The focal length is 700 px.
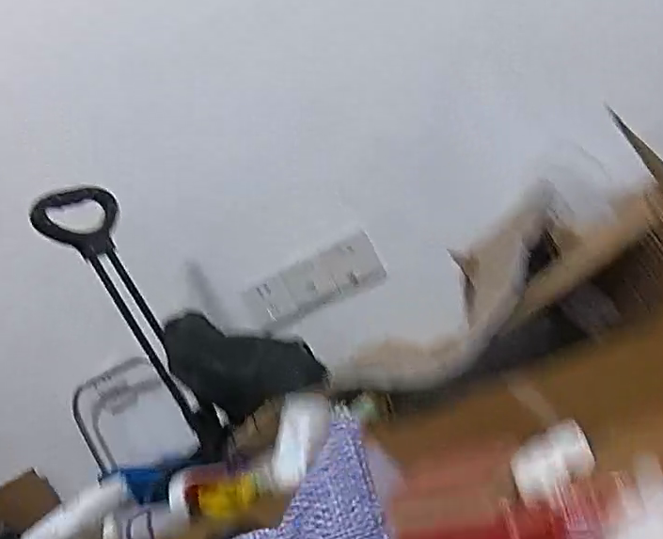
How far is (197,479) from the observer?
68.4 centimetres

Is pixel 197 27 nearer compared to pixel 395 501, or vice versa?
pixel 395 501

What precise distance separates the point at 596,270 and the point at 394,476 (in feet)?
0.985

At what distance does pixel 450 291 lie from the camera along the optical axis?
3.673 ft

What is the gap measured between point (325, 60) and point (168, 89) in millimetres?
296

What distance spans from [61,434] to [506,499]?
4.105 ft

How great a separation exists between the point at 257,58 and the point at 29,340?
0.781m

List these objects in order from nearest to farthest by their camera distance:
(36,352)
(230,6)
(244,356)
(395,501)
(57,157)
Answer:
(395,501), (244,356), (230,6), (57,157), (36,352)

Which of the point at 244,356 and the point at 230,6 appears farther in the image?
the point at 230,6

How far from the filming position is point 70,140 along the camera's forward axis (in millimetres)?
1308

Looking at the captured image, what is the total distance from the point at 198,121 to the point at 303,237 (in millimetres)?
283

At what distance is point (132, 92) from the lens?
124.6 cm

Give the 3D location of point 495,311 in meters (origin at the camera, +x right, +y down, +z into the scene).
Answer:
(0.159, 0.038, 0.674)

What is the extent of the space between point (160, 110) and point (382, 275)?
501mm

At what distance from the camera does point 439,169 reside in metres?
1.092

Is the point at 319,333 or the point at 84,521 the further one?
the point at 319,333

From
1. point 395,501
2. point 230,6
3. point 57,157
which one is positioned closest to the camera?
point 395,501

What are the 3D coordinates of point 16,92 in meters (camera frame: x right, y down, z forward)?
(-0.637, -0.404, 1.331)

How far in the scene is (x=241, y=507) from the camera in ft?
1.929

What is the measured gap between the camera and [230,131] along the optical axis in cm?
120.0

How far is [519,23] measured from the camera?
100.6cm

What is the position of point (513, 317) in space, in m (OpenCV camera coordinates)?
(0.171, 0.041, 0.649)

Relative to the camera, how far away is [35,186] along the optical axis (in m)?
1.358
